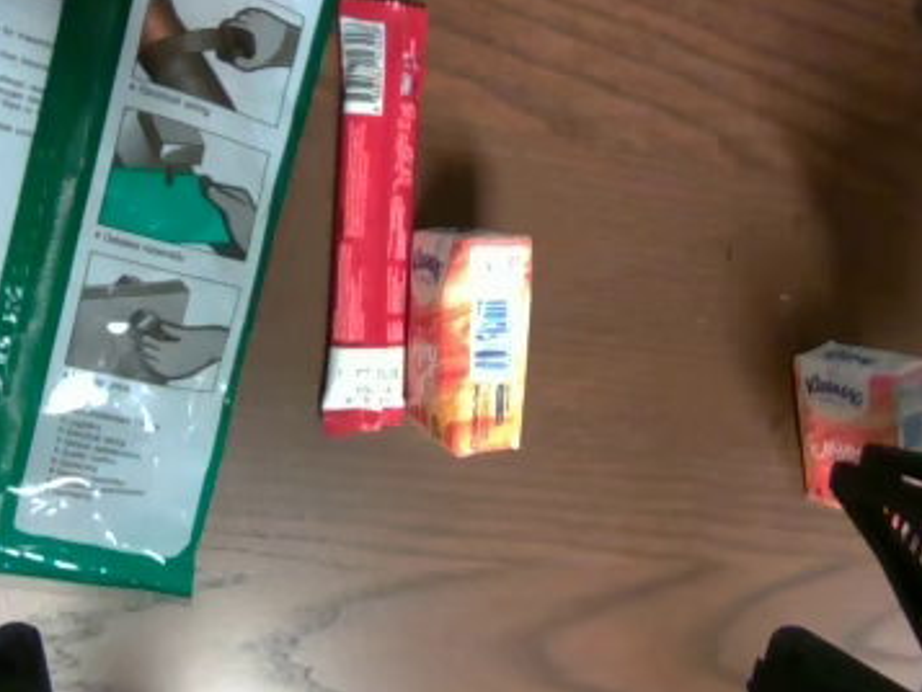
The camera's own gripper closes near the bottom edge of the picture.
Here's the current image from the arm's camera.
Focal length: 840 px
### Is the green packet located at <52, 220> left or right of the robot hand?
Left.

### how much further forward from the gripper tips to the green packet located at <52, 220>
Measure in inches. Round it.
About 7 in.

